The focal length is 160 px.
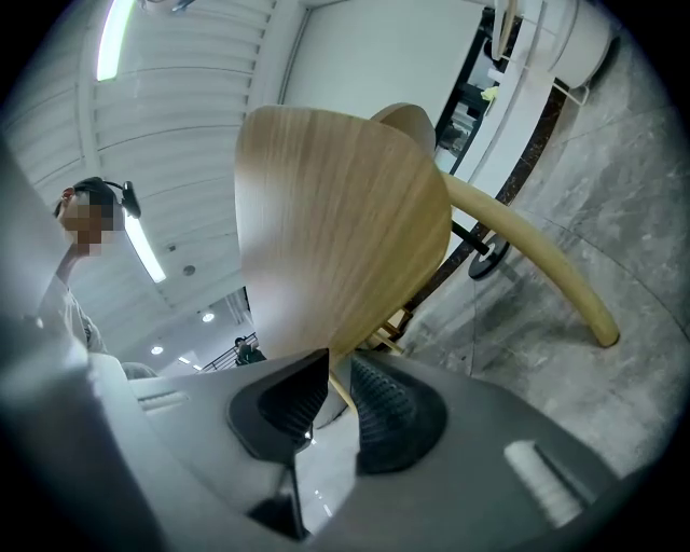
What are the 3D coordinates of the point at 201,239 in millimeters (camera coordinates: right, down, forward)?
(-2209, -473, 2119)

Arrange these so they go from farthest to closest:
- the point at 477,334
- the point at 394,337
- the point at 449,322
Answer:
the point at 394,337 > the point at 449,322 > the point at 477,334

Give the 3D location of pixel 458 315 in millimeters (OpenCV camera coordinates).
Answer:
(482, 186, 569)

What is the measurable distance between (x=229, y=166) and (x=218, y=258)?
1.62 m

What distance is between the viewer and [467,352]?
377 mm

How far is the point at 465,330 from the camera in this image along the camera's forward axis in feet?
1.51

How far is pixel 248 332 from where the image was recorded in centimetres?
712.0

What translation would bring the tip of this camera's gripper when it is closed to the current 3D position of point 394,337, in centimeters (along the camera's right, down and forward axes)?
(40.3, 45.1, 101.7)

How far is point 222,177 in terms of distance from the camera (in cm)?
184.1

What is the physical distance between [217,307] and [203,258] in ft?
16.07

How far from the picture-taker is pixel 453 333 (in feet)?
1.70

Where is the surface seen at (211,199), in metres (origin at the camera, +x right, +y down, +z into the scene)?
(-1.865, -1.014, 1.914)

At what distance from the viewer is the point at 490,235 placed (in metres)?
0.74

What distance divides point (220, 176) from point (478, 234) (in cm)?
291.4

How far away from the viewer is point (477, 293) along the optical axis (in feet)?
1.75

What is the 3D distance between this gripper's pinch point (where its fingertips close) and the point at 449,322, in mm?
705

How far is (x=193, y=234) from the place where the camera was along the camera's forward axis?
1958mm

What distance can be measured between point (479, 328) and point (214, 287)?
3845 millimetres

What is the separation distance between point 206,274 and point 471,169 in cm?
380.3

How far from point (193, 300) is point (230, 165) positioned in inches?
97.88

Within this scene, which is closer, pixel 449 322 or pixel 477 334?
pixel 477 334

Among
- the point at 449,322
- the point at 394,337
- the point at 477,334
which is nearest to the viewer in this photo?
the point at 477,334

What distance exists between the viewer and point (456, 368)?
1.213ft
